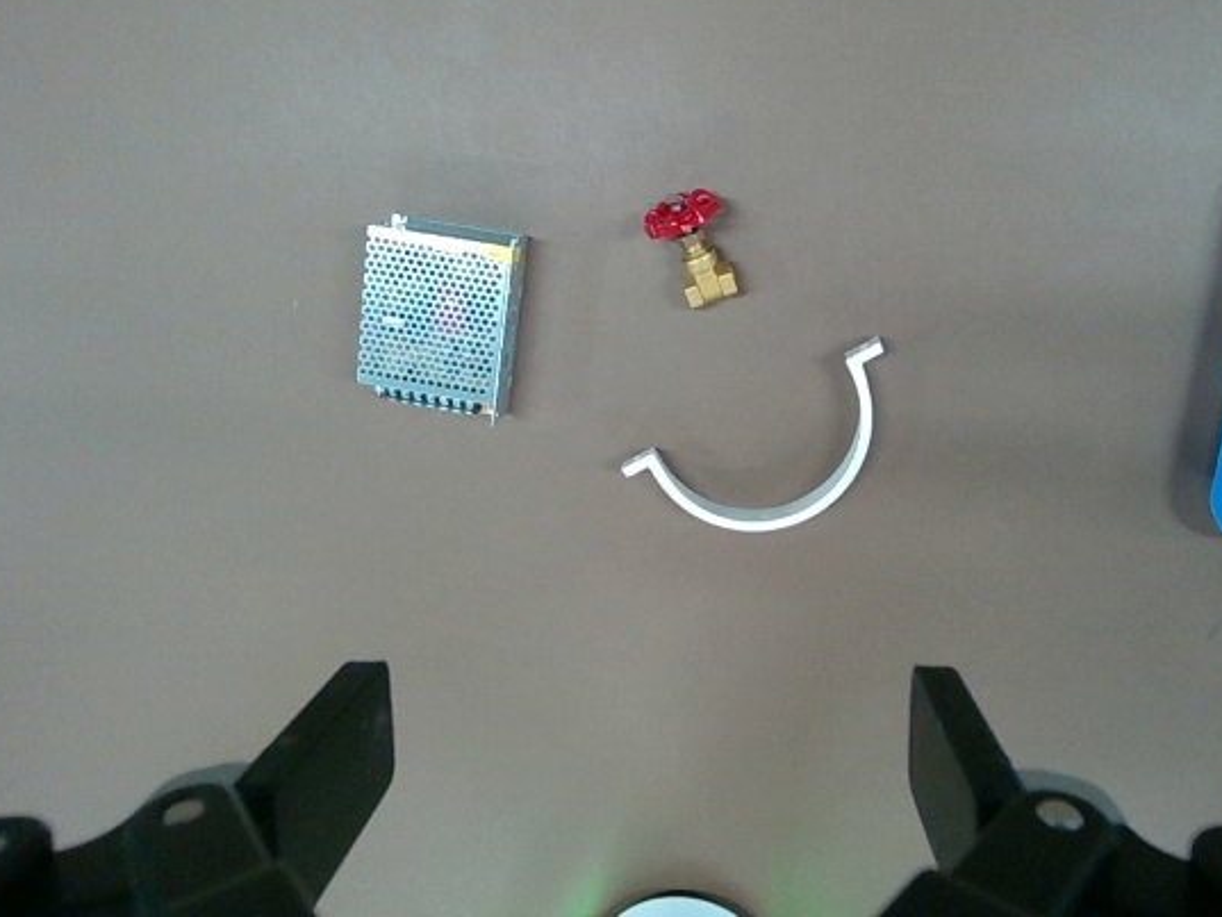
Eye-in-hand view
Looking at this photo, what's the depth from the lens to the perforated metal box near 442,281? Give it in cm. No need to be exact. 59 centimeters
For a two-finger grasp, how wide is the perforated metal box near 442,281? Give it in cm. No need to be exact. 11 centimeters
